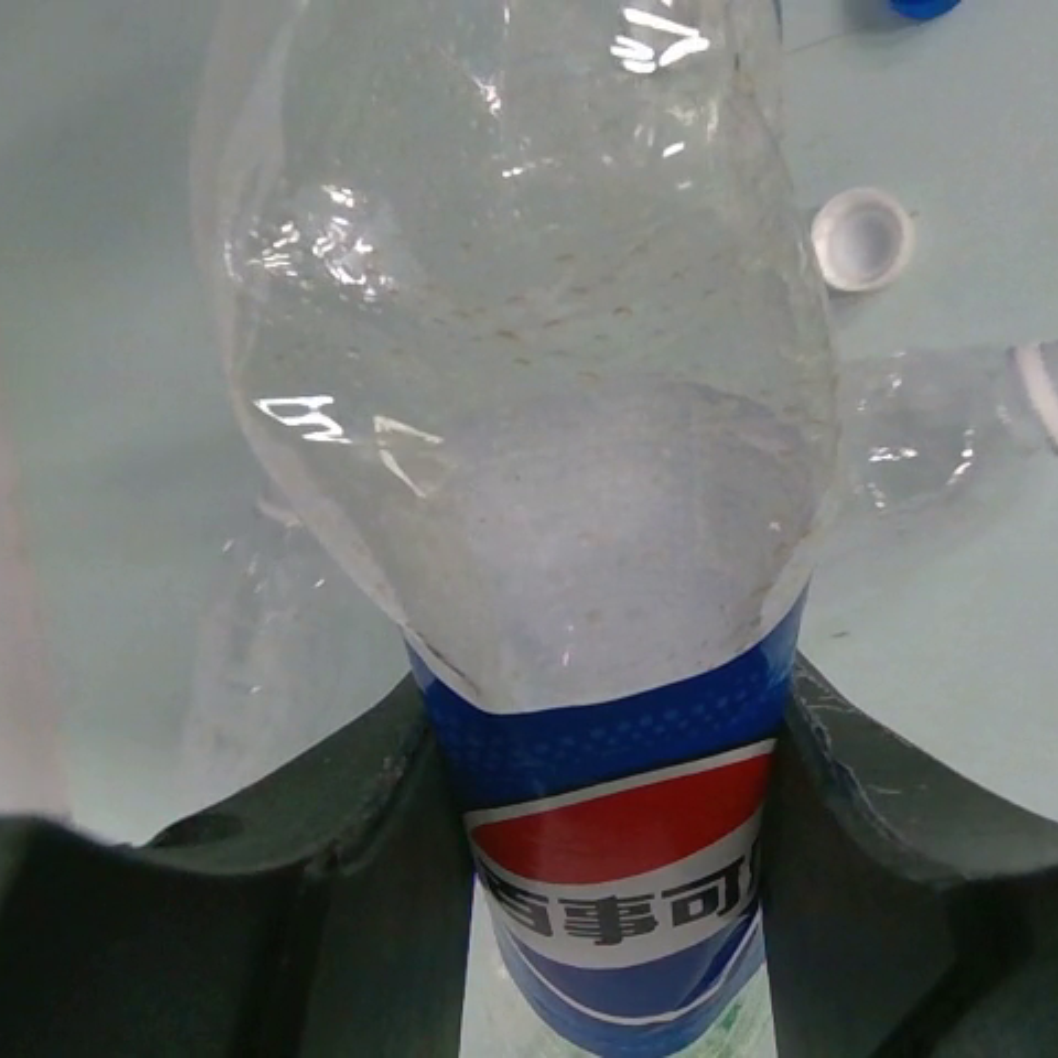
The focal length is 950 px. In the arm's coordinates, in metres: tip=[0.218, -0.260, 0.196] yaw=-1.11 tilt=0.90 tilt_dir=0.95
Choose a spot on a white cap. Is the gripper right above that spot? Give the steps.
White cap: at (865, 225)
Where the gripper would land: (919, 524)
Error right in the picture ~ -0.020 m
Error up in the picture ~ 0.096 m
Picture right, in the arm's axes = (cos(yaw), sin(yaw)) = (cos(-1.11), sin(-1.11)) = (0.445, -0.896)
Picture up, in the arm's axes = (-sin(yaw), cos(yaw)) = (0.896, 0.445)
Move = error right * picture right + error up * picture up = -0.020 * (0.445, -0.896) + 0.096 * (0.896, 0.445) = (0.077, 0.061) m
Target = tip + move = (0.218, -0.260) + (0.077, 0.061) = (0.295, -0.199) m
Distance to move = sqrt(0.077**2 + 0.061**2) = 0.098 m
Lined up (within 0.02 m)? 0.098 >= 0.02, so no
